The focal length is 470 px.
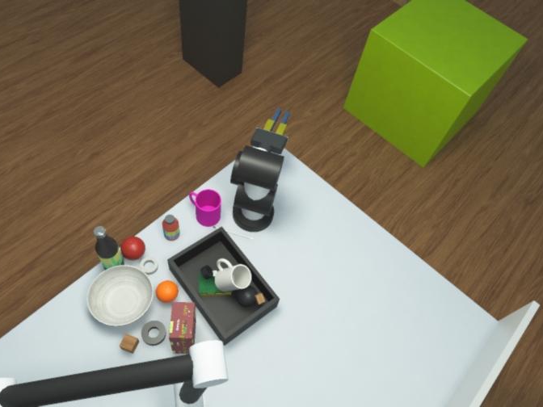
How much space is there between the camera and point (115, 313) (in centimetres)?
139.3

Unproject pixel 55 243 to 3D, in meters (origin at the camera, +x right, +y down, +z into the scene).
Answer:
(-0.984, 0.182, 2.165)

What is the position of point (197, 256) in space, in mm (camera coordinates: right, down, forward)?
(-238, 171, 1518)

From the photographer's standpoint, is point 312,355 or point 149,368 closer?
point 149,368

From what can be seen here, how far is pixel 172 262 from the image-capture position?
142.1 centimetres

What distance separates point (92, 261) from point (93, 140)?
2.265 ft

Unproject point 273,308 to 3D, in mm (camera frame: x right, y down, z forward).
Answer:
(6, 322, 1440)

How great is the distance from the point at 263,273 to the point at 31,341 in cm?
69.2

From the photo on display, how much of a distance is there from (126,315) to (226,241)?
0.368 meters

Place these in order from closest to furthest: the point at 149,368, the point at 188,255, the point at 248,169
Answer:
the point at 149,368 → the point at 248,169 → the point at 188,255

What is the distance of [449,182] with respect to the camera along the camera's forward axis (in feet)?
8.557

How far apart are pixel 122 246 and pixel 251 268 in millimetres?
401

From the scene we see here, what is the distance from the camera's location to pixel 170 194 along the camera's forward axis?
7.763ft

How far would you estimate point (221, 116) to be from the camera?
2.666 m

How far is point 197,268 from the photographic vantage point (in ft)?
4.911

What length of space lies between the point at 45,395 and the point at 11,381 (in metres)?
0.103

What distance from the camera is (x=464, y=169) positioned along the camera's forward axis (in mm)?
2673

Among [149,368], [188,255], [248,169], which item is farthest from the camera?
[188,255]

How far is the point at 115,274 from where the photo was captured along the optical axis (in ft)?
4.677

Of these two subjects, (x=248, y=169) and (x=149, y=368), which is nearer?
(x=149, y=368)

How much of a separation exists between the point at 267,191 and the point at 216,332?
0.447 metres

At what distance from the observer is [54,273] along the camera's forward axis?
209.3 centimetres
